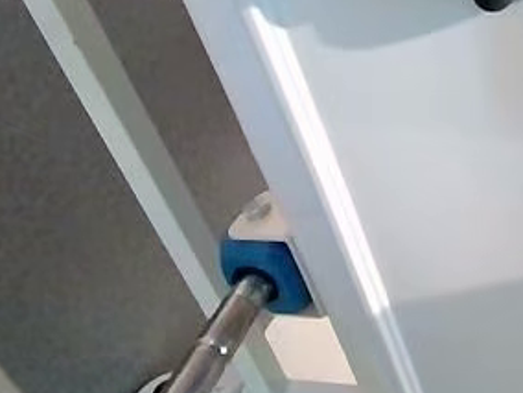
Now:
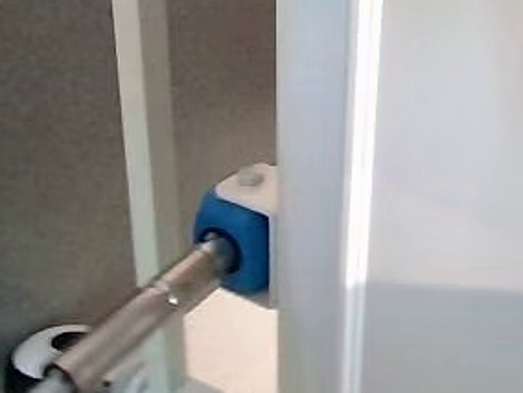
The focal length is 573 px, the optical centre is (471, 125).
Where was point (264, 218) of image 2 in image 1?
[283, 245]
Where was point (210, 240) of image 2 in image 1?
[241, 281]
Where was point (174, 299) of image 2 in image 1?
[223, 348]
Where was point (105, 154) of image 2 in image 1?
[131, 217]
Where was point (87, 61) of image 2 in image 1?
[76, 141]
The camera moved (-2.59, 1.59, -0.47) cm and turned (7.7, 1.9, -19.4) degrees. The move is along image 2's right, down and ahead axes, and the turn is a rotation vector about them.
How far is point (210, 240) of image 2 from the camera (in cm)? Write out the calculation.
Match in image 1: (241, 281)
Lens distortion: small
With the camera's turn undone = (241, 281) rotated by (-7.7, -1.9, 19.4) degrees = (155, 274)
Shift in x = 155 − 210 = -55 px
Pixels from centre = 155 − 471 = -316 px
Depth = (focal length × move right − pixels from centre × move ahead) ÷ shift = (573 × (-2.59) − (-316) × (-0.47)) ÷ (-55) = (-1484.07 − 148.52) ÷ (-55) = -1632.59 ÷ (-55) = 29.7 cm
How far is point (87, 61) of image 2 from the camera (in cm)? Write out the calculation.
Match in image 1: (76, 141)
Lens distortion: small
With the camera's turn undone = (76, 141) rotated by (-7.7, -1.9, 19.4) degrees = (53, 80)
Shift in x = 53 − 87 = -34 px
Pixels from centre = 53 − 471 = -418 px
Depth = (focal length × move right − pixels from centre × move ahead) ÷ shift = (573 × (-2.59) − (-418) × (-0.47)) ÷ (-34) = (-1484.07 − 196.46) ÷ (-34) = -1680.53 ÷ (-34) = 49.4 cm
